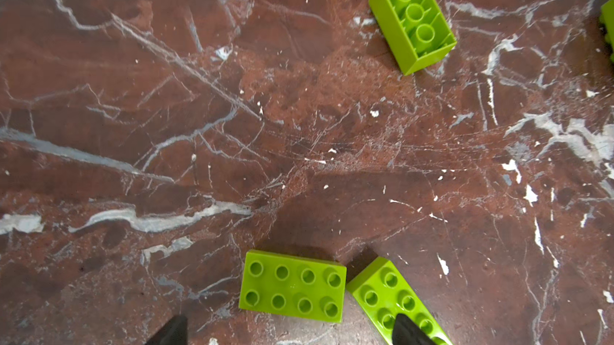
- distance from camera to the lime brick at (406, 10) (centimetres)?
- Roughly 17.3 centimetres
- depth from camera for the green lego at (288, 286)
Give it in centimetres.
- Roughly 15.1 centimetres
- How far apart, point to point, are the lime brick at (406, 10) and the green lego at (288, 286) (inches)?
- Roughly 7.6 inches
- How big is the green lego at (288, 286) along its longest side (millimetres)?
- Roughly 62 millimetres
